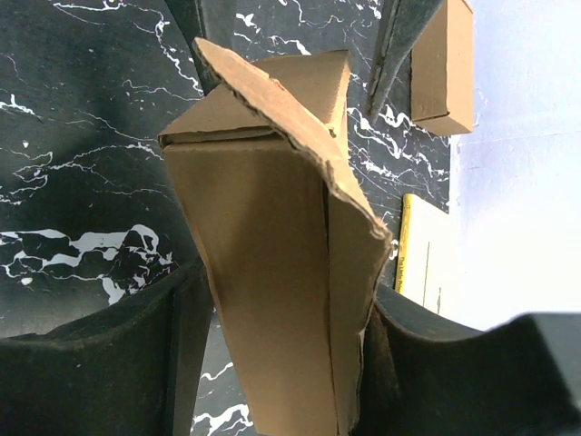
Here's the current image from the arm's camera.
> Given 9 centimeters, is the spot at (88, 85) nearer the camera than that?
no
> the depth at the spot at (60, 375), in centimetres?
5
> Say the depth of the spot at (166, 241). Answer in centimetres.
24
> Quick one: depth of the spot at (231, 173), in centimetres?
10
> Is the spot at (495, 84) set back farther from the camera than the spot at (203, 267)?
yes
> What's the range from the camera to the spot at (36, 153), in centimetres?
19
